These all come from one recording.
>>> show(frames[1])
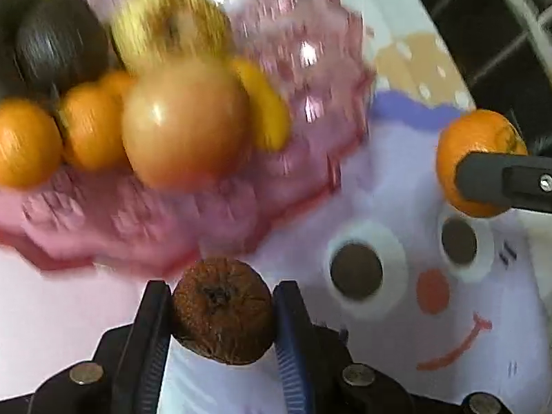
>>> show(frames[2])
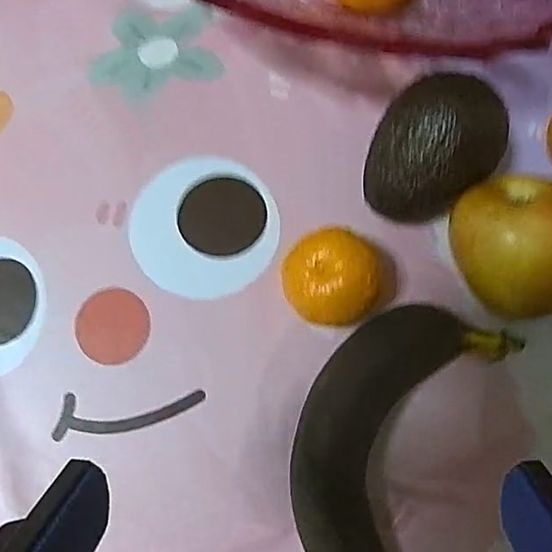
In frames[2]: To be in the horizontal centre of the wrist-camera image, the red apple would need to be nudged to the left.
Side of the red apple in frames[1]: left.
